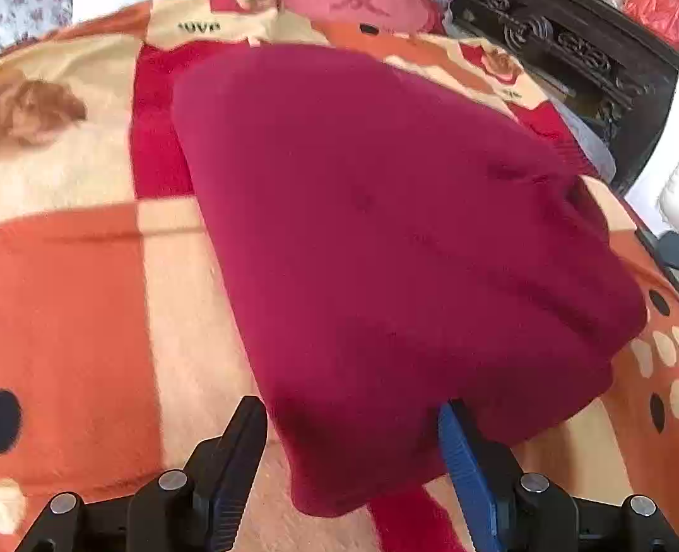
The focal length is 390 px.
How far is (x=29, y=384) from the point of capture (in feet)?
0.458

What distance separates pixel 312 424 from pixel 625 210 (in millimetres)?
490

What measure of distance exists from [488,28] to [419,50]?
77.5cm

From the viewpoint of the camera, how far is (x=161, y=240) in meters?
0.192

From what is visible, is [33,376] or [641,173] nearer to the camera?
[33,376]

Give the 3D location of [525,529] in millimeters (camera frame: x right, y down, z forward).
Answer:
(38, 50, 59)

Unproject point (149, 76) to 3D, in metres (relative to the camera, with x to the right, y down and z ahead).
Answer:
(-0.186, -0.200, 0.314)

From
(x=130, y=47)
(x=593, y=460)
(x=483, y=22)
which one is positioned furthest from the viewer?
(x=483, y=22)

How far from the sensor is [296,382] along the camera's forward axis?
129 mm

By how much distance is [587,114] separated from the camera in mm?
857

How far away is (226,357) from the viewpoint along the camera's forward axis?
0.172 m

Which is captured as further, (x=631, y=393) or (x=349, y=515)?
(x=631, y=393)

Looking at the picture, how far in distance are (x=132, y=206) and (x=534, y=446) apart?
257 millimetres

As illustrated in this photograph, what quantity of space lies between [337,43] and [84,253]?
432 millimetres

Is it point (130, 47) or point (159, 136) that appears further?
point (130, 47)

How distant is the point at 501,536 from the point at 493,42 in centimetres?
134.1

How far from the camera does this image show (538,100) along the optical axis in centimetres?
54.1

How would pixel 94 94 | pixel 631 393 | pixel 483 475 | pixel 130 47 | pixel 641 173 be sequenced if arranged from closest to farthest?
pixel 483 475, pixel 631 393, pixel 94 94, pixel 130 47, pixel 641 173

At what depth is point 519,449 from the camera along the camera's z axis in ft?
0.566

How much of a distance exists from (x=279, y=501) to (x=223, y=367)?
6.5cm

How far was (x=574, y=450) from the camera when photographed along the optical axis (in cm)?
18.1

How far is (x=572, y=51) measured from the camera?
2.590ft

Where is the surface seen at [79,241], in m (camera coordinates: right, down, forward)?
(-0.143, -0.022, 0.178)
